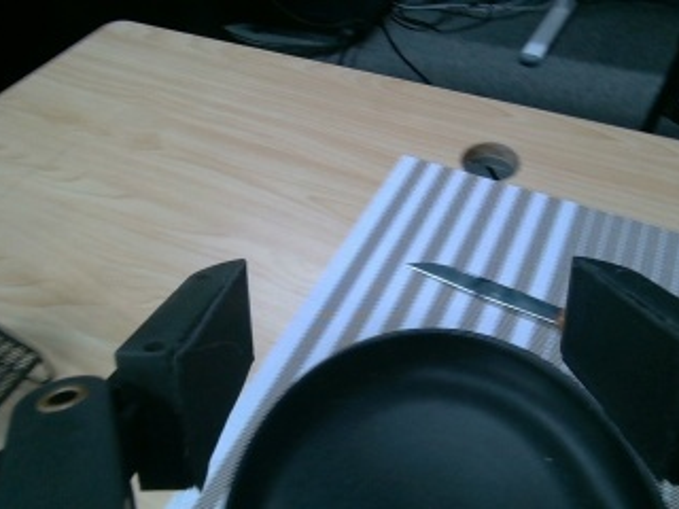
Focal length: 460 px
I want to know how far the knife blade at x=482, y=287 is from pixel x=472, y=168. (Unit: metres) No need to be exact. Digits only. Answer: 0.13
I want to know how far the plate at x=440, y=425 is from the camera. (Unit: metres) No need to be exact. Digits only. Answer: 0.26
Is pixel x=105, y=227 more in the foreground than the knife blade at x=482, y=287? (Y/N) Answer: N
Tell me the distance from the camera to pixel x=395, y=75. (Unit: metres) No need to be exact. Digits only. Answer: 1.56
What's the straight distance from pixel x=272, y=372 over to the plate at x=440, y=425? (Unit: metres) No need to be exact. Digits only. Answer: 0.11
Tell me the distance from the camera to pixel x=567, y=404. (Unit: metres) No need to be exact. Digits only. Answer: 0.24
